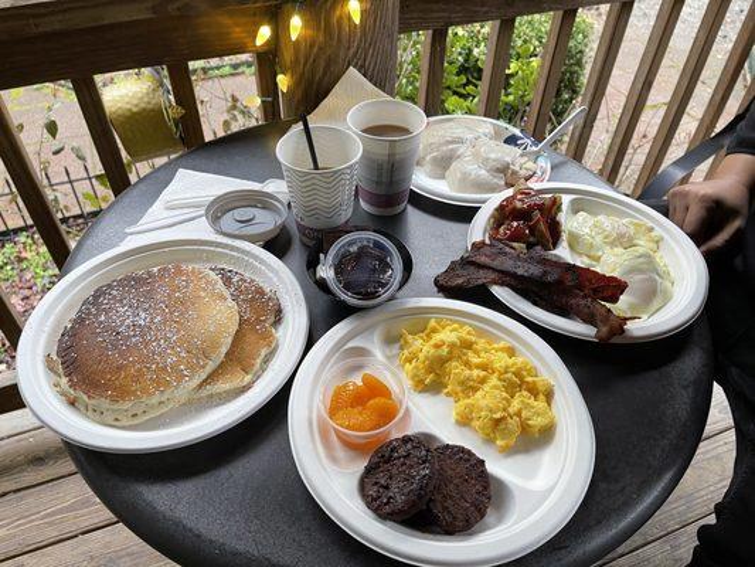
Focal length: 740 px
Q1. What distance separates the white foam plate at (179, 417) from the camera in mm? Just the number.
A1. 567

Q2. What distance separates the spot at (350, 393) from the camera in mm? Just the number.
A2. 570

Q3. What distance separates the clear plastic cup of jam at (363, 270) from the camera in mm? Just the number.
A3. 638

Q4. What distance separates the plastic cup of mandarin orange at (356, 376) from the camera in mm? Just the number.
A4. 603

Q5. What distance separates the spot at (734, 304) from the camera in mm? Just the number.
A5. 751

Q6. What distance separates the sausage patty at (400, 478) from the camera in mm? Just the number.
A6. 515

Q7. At what distance from the camera does the spot at (500, 271) appear in mm? Just the number.
A7. 657

Q8. If I'm looking through this camera, how far away is the spot at (500, 159) in mm? Just the number.
A8. 791

